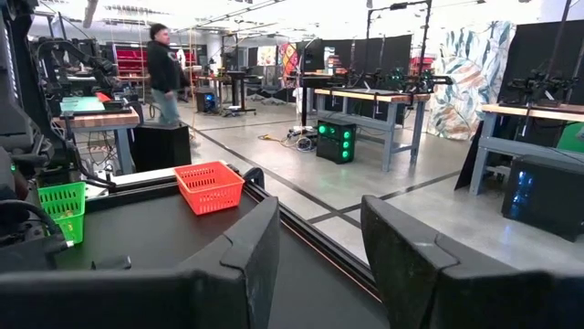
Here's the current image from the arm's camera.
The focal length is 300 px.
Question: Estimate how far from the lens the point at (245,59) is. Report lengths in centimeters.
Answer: About 537.1 centimeters

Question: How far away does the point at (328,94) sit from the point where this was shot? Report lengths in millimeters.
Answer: About 3560 millimeters

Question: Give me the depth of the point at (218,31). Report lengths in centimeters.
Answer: About 500.8 centimeters

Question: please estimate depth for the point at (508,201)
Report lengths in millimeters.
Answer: About 2309 millimeters

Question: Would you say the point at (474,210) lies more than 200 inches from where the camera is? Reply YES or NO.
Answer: NO

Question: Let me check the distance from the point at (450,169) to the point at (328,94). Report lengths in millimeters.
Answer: About 1634 millimeters

